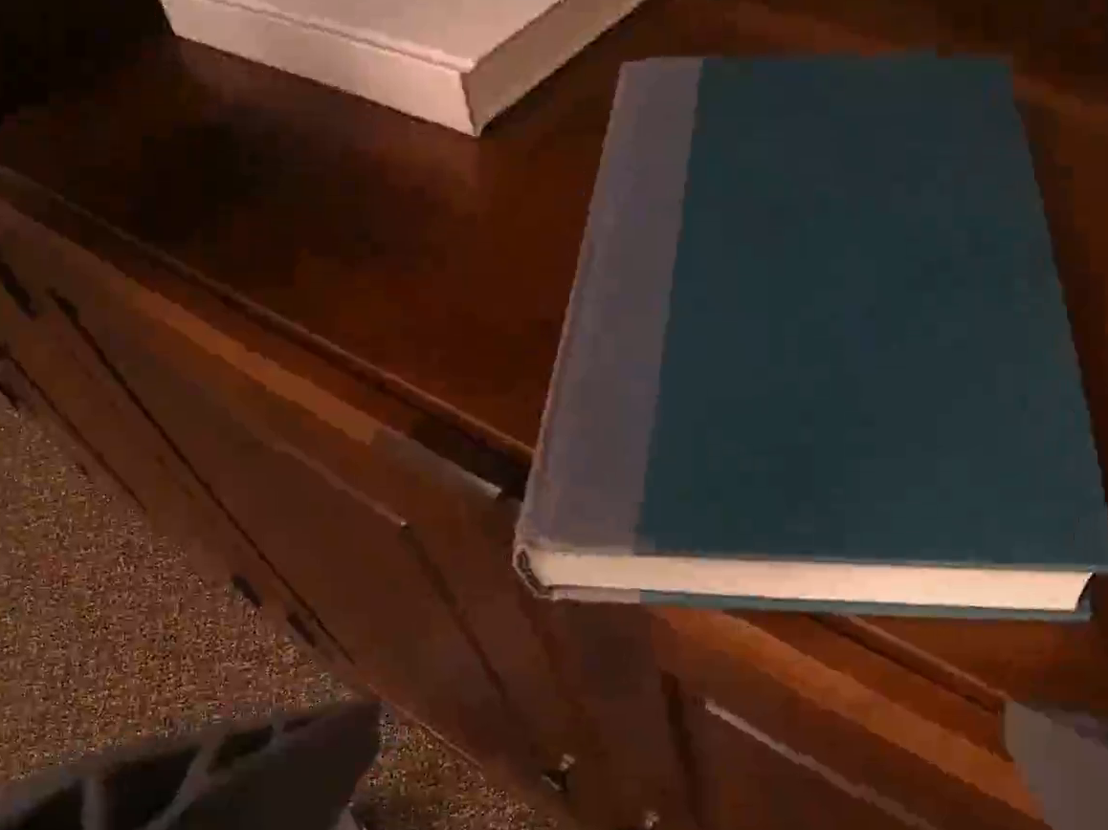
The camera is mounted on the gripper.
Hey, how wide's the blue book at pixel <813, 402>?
15.8 centimeters
